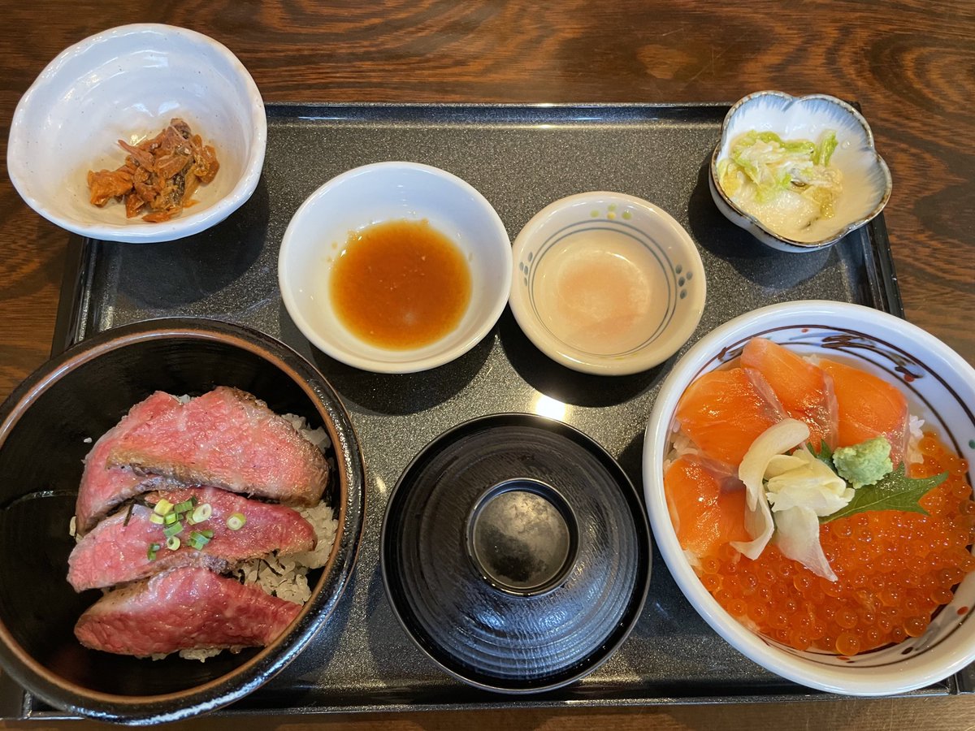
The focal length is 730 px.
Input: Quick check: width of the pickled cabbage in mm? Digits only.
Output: 60
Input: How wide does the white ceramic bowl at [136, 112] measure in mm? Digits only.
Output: 117
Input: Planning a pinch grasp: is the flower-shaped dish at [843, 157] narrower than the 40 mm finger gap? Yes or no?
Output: No
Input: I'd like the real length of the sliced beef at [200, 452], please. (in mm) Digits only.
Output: 84
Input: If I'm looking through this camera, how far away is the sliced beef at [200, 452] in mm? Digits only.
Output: 262
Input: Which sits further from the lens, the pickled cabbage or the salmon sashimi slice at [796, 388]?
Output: pickled cabbage
